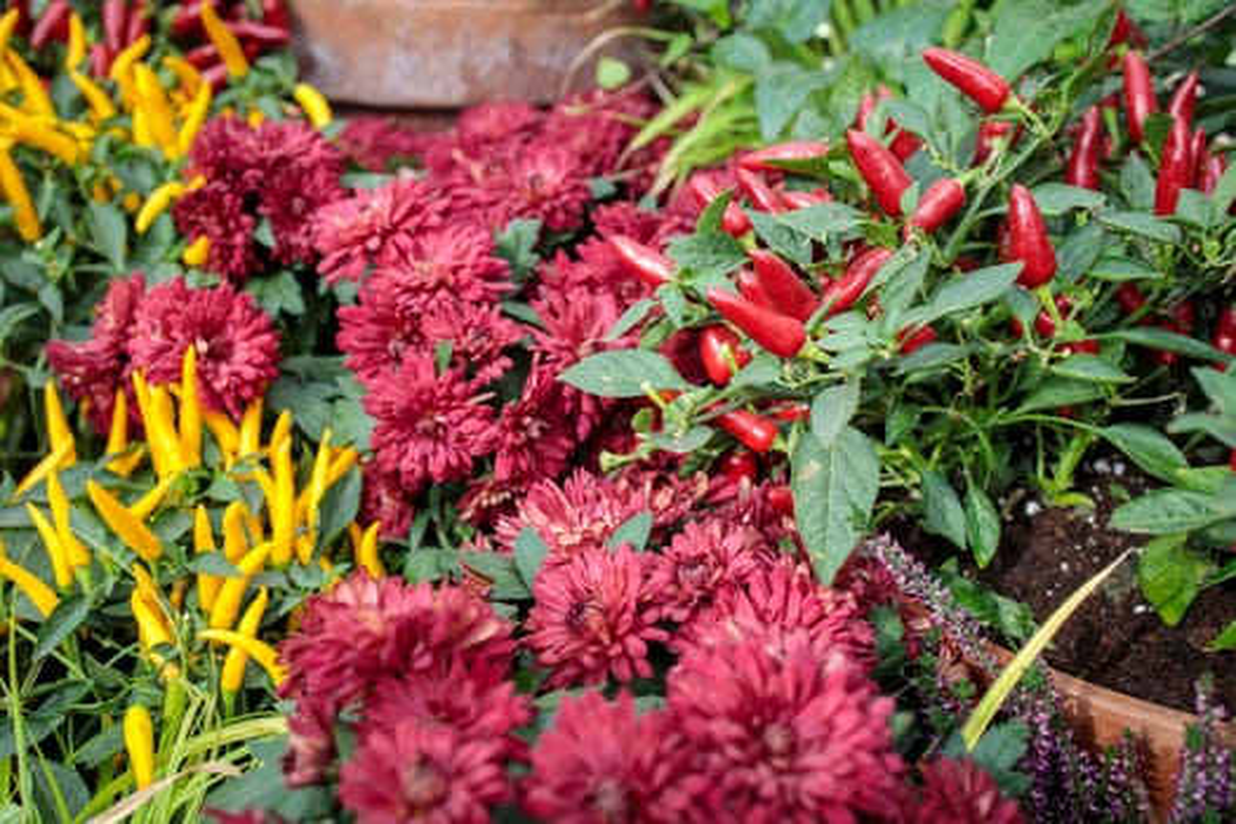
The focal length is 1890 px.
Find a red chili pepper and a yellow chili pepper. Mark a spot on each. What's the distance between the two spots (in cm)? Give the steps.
Red chili pepper: at (761, 323), depth ~ 50.4 cm
Yellow chili pepper: at (283, 504), depth ~ 57.6 cm
Gap in the image plane ~ 15.0 cm
Depth gap = 57.6 - 50.4 = 7.2 cm
Distance = sqrt(gap in the image plane**2 + depth gap**2) = sqrt(15.0**2 + 7.2**2) = 16.6 cm
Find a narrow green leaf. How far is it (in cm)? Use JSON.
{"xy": [834, 495], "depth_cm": 50.1}
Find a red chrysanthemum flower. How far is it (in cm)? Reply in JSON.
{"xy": [387, 636], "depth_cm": 43.5}
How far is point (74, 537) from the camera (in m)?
0.587
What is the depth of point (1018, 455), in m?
0.625
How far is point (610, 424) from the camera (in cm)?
60.9
